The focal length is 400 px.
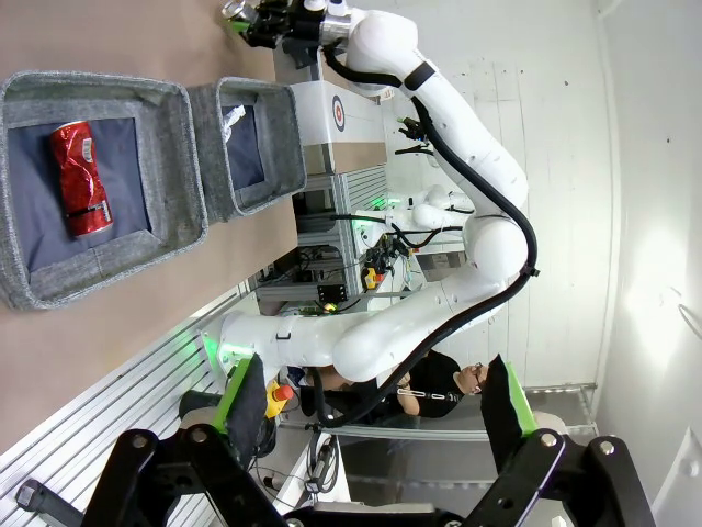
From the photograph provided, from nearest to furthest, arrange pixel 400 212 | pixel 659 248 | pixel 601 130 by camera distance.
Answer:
pixel 400 212
pixel 659 248
pixel 601 130

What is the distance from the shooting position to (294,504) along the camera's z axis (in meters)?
0.93

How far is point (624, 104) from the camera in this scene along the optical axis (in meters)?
2.36

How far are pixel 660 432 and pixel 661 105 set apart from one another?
2132 millimetres

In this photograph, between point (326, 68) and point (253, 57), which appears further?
point (326, 68)

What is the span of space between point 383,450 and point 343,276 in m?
1.92

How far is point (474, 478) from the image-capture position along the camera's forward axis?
2789 millimetres

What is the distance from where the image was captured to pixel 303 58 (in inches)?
107.15

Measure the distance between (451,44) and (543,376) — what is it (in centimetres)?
315.6

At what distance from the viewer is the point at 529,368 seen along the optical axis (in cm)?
354.6

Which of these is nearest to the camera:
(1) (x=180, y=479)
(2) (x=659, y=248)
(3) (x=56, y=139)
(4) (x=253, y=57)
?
(1) (x=180, y=479)

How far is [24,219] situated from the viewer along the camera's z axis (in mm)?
311

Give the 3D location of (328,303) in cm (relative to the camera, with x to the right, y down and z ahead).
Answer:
(-14.3, 19.3, 216.0)

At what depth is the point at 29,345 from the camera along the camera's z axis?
316 millimetres

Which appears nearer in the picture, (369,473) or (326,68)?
(326,68)

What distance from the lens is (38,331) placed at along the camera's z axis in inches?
13.04

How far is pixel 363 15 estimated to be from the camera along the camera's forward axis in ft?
2.08

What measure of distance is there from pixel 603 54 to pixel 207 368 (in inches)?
136.58

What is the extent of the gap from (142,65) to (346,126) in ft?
4.88

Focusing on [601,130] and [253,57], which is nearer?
[253,57]

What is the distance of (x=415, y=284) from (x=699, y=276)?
186.3cm

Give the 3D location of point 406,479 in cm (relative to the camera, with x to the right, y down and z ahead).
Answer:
(41.8, 171.1, 290.9)

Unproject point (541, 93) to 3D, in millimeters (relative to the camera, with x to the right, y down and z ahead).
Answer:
(1505, -1405, 2764)
